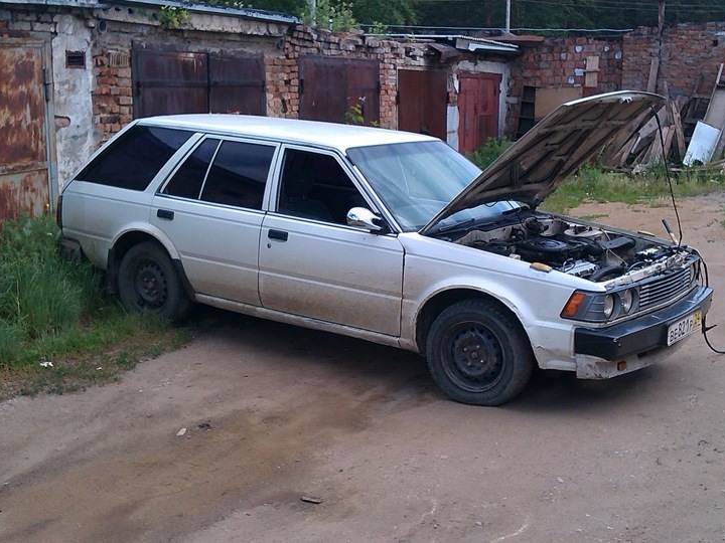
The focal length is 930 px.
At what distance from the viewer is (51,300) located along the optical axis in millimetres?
7202

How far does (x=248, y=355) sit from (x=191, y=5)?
16.4 feet

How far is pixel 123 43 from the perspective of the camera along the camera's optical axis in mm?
9926

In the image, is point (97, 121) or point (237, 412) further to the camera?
point (97, 121)

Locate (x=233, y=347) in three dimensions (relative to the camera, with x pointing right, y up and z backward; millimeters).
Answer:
(-991, -583, -7153)

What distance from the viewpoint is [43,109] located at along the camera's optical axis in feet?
29.1

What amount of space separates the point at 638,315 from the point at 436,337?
126 centimetres

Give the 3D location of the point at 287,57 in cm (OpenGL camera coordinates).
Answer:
(-101, 289, -1258)

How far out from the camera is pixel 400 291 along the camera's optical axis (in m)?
5.97

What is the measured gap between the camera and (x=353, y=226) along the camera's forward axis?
6.18 m

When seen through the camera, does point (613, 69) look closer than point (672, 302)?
No

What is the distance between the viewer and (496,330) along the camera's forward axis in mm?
5635

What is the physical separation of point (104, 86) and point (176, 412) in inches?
196

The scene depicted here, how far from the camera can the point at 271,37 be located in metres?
12.2

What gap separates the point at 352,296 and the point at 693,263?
2.36 metres

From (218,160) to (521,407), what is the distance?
2927 mm

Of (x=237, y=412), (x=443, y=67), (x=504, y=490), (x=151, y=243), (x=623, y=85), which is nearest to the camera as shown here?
(x=504, y=490)

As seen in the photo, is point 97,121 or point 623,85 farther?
point 623,85

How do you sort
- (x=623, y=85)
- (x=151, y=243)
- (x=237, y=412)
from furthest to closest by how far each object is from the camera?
(x=623, y=85), (x=151, y=243), (x=237, y=412)

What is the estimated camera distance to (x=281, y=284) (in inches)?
256

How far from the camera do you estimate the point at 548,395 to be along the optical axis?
236 inches

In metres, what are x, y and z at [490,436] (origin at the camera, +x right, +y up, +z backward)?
(0.74, -0.95, -5.30)

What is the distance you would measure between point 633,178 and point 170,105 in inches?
390
